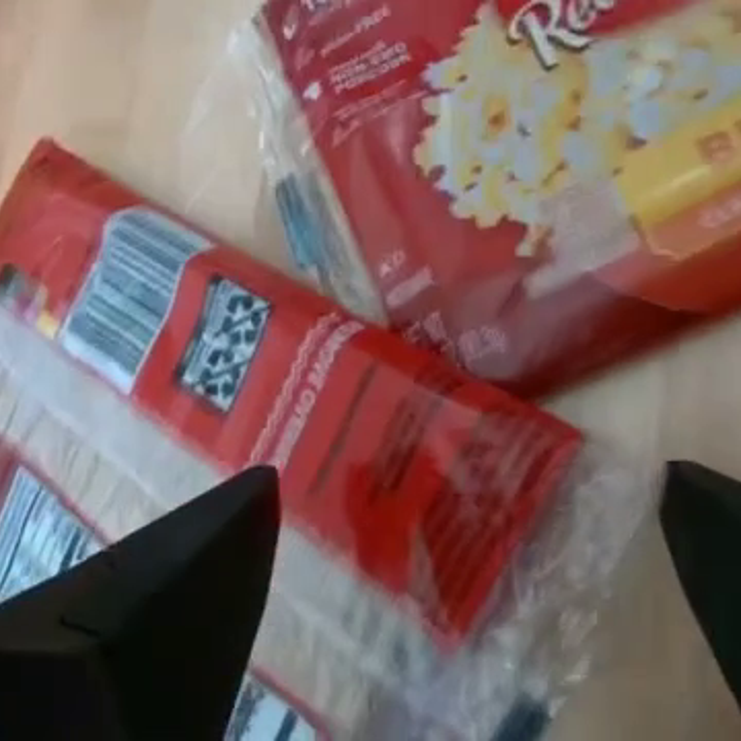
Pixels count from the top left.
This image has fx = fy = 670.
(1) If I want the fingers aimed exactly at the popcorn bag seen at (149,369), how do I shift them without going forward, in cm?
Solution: left: 6.5 cm; up: 1.1 cm
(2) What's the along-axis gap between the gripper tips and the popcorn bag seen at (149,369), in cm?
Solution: approximately 3.1 cm
